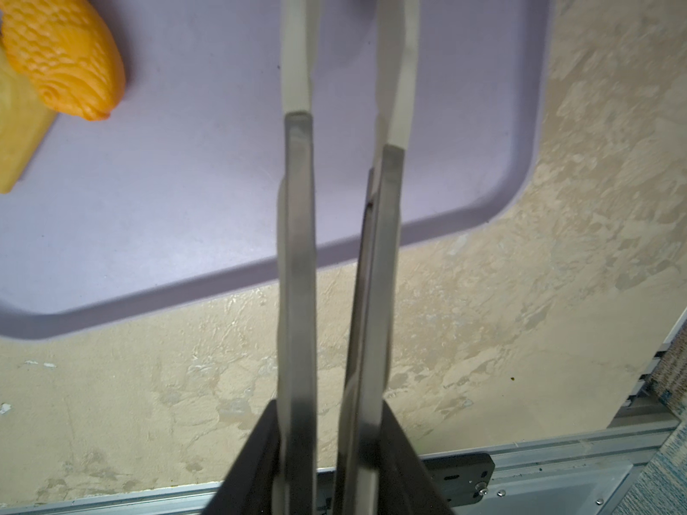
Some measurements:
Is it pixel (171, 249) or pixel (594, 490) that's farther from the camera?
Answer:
Pixel (594, 490)
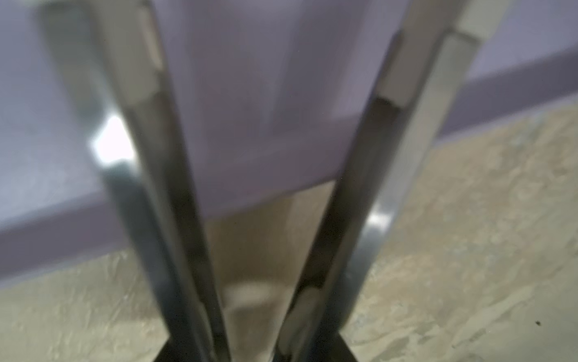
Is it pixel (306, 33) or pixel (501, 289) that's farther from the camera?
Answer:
Pixel (501, 289)
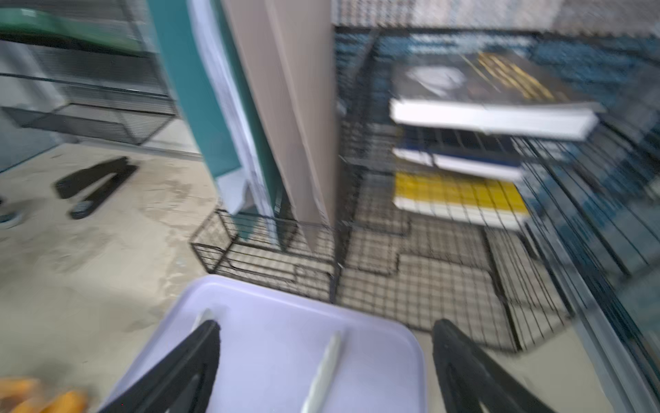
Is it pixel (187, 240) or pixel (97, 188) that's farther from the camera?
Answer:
Pixel (97, 188)
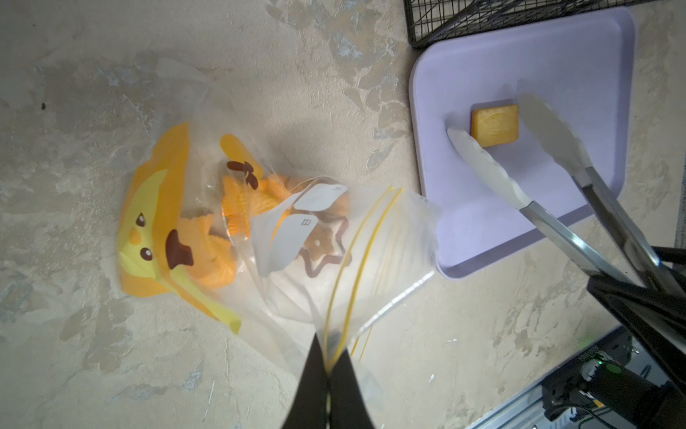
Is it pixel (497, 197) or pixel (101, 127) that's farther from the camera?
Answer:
Pixel (497, 197)
